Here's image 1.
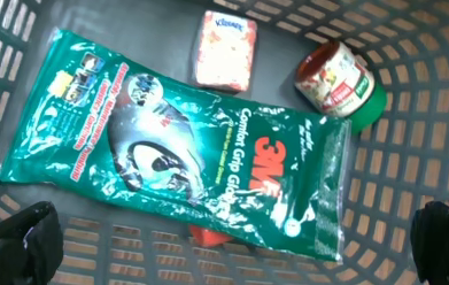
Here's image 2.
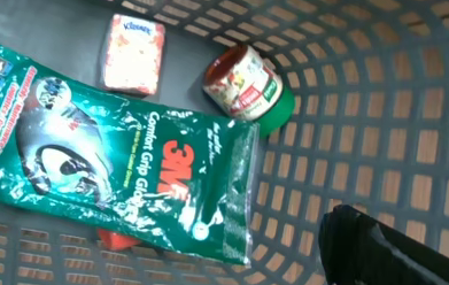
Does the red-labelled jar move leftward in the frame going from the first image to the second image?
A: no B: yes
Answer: B
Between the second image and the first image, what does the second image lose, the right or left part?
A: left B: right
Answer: A
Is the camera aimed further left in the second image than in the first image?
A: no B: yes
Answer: A
